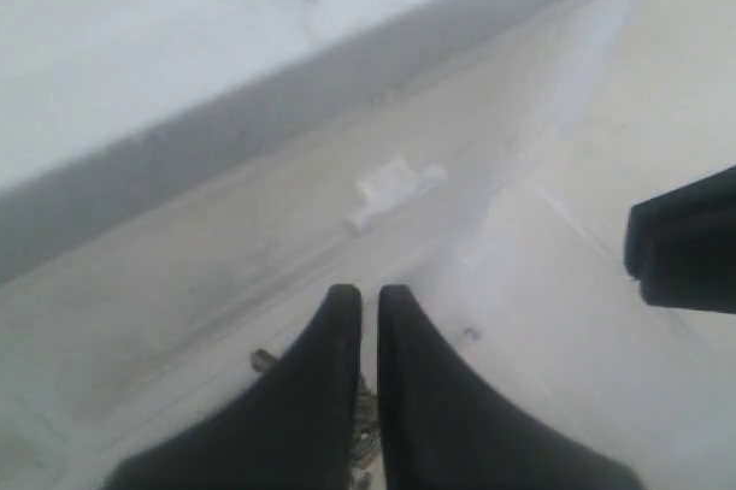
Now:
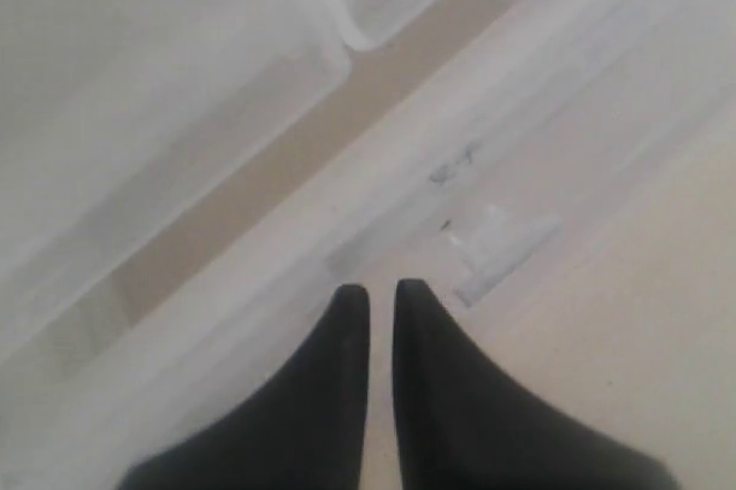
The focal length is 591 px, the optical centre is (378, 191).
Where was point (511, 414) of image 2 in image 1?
on the gripper
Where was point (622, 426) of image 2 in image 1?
out of view
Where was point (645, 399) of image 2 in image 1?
out of view
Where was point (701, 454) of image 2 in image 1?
out of view
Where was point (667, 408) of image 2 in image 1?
out of view
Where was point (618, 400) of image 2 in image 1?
out of view
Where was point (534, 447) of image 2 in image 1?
on the gripper
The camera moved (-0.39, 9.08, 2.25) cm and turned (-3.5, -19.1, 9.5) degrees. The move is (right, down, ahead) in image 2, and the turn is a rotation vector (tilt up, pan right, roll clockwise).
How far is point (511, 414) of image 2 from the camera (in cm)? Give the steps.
Same point in image 1: it moves with the camera, so can't triangulate
Estimated depth ≈ 6.9 cm
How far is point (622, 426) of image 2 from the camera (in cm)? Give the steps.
Same point in image 1: out of view, so can't triangulate
Estimated depth ≈ 20.2 cm
